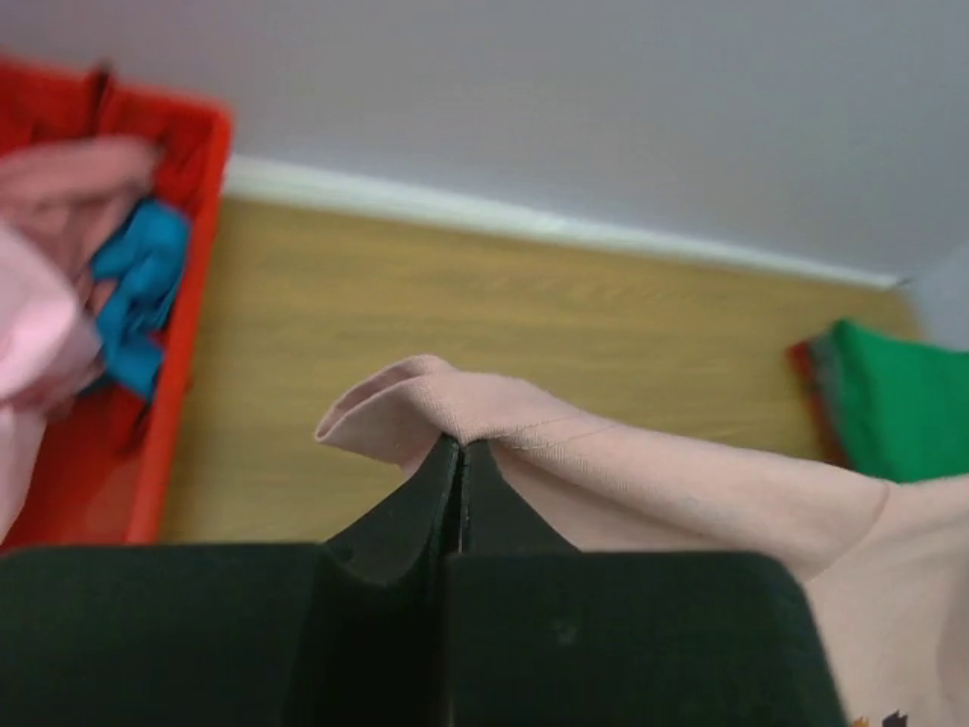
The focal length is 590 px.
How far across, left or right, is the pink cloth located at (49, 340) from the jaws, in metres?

Left: 0.226 metres

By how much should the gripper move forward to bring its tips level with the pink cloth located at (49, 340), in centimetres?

13.0 centimetres

